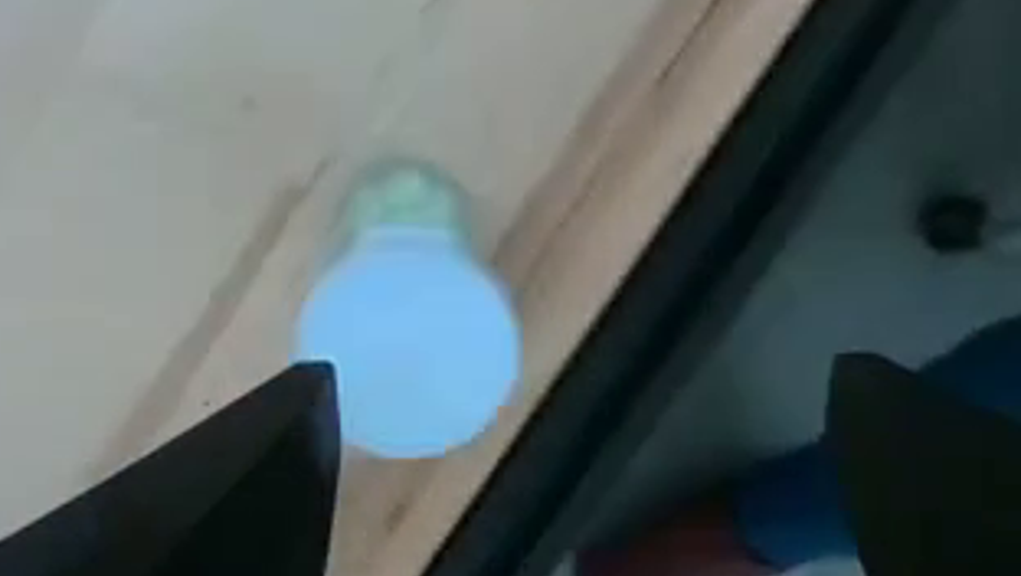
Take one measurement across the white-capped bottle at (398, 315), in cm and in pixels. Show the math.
Physical size ≈ 2.5 cm
Endpoints: (298, 363), (491, 272)
Size in pixels = √((491 - 298)² + (363 - 272)²) = 213 px
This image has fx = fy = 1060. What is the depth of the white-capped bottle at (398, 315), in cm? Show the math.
Depth = focal length · physical size / size in pixels = 1060 · 2.5 / 213 = 12.4 cm
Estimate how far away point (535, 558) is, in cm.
20.0
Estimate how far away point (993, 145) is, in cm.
87.2
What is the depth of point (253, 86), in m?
0.178
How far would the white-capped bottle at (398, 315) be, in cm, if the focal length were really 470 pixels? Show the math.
Depth = focal length · physical size / size in pixels = 470 · 2.5 / 213 = 5.5 cm
